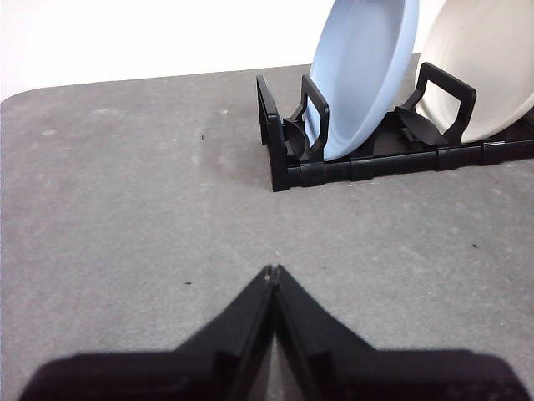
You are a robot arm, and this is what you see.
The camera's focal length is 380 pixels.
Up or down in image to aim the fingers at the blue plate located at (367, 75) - up
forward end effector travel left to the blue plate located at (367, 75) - 29 cm
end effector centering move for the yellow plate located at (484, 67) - 22 cm right and 6 cm up
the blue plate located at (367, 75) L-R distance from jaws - 9 cm right
